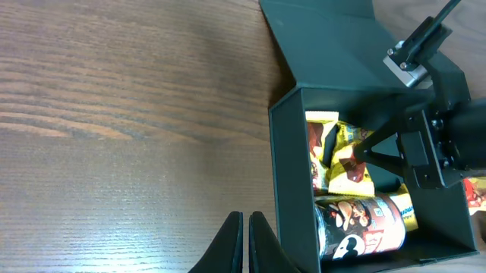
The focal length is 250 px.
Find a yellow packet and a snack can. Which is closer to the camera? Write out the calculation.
Yellow packet: at (400, 196), depth ≈ 30.9 cm
Snack can: at (360, 222), depth ≈ 24.0 cm
Depths: 24.0 < 30.9
Closer: snack can
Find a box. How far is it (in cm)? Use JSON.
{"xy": [332, 40], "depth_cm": 31.4}
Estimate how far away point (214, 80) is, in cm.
30.6
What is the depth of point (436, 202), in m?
0.30
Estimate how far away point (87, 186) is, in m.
0.25
